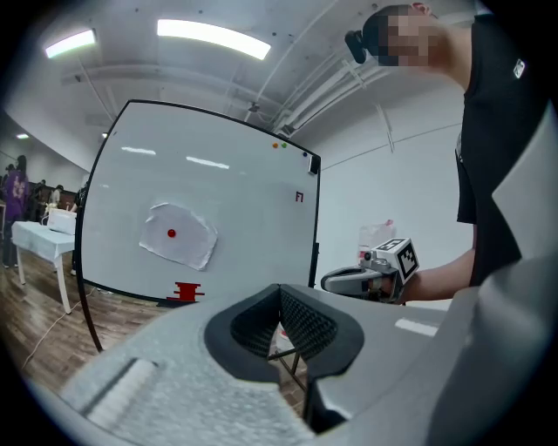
Operator: farther from camera: the spot at pixel (328,251) or the spot at pixel (187,260)?
Robot: spot at pixel (328,251)
Operator: Out of the spot at pixel (367,175) and the spot at pixel (193,148), which is closer in?
Robot: spot at pixel (193,148)
Operator: What's the depth of the spot at pixel (374,221) in this frame? Report lengths in centimeters. Roughly is fine. Leave out the unit.
Robot: 108
Operator: Which one's further back, the spot at pixel (244,257) or the spot at pixel (378,118)?
Robot: spot at pixel (378,118)
